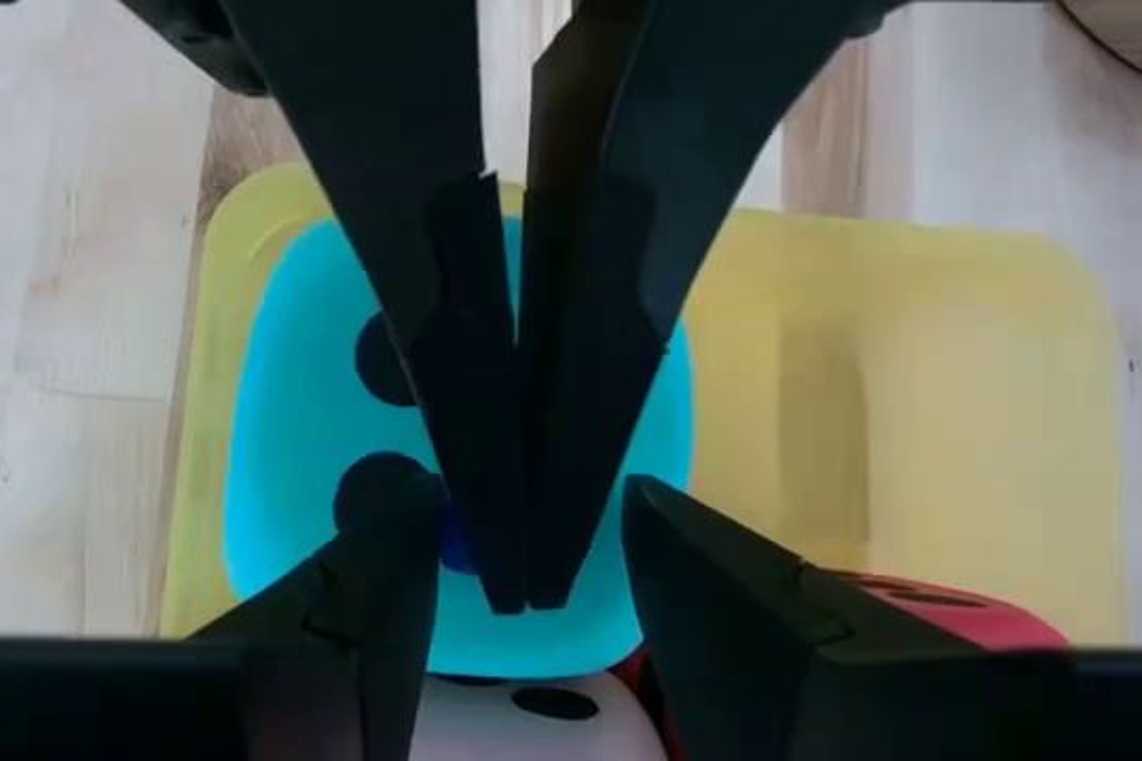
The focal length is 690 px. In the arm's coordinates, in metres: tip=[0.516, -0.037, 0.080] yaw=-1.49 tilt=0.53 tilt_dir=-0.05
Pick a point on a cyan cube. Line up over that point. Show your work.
Cyan cube: at (320, 442)
Spot straight below the gripper: (537, 498)
Offset right in the picture ≈ -0.034 m
Offset up in the picture ≈ 0.009 m
Picture right, in the arm's axes = (cos(yaw), sin(yaw)) = (cos(-1.49), sin(-1.49)) = (0.081, -0.997)
Picture up, in the arm's axes = (-sin(yaw), cos(yaw)) = (0.997, 0.081)
Move = offset right × picture right + offset up × picture up = -0.034 × (0.081, -0.997) + 0.009 × (0.997, 0.081) = (0.006, 0.035) m
Goal = tip + move = (0.516, -0.037) + (0.006, 0.035) = (0.522, -0.002) m
Distance to move = √(0.006² + 0.035²) = 0.036 m
Lined up before the move (within 0.02 m)? 0.036 ≥ 0.02, so no
